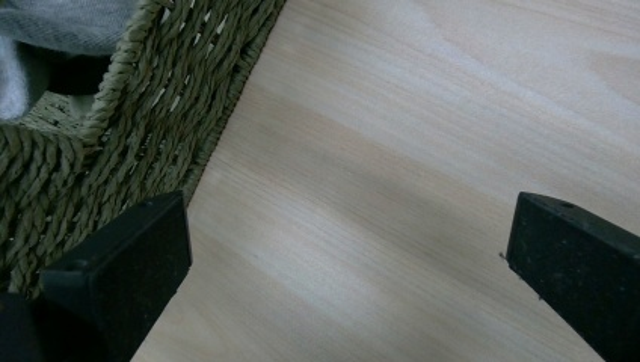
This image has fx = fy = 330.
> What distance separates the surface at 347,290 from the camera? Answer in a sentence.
It's 5.8 inches away.
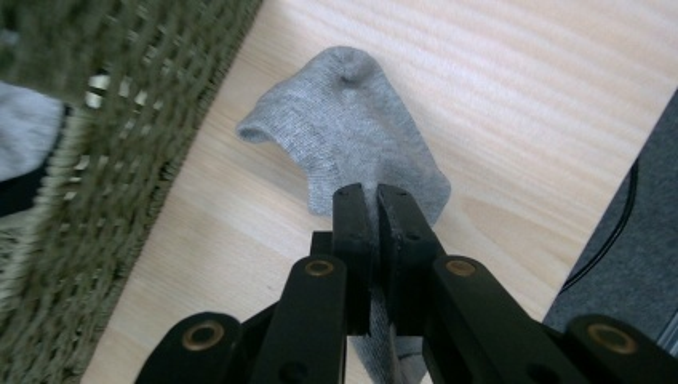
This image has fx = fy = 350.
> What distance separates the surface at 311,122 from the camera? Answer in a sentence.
It's 5.1 inches away.
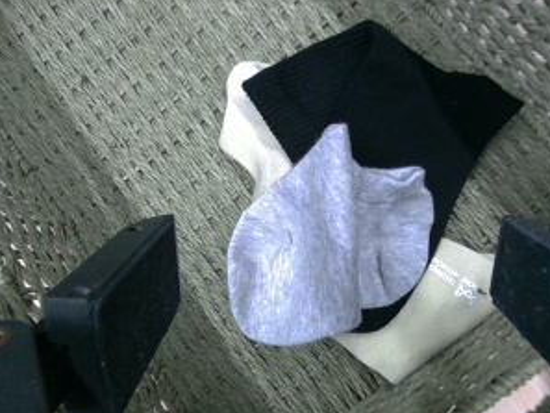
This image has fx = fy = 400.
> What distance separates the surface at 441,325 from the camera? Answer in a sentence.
It's 7.4 inches away.
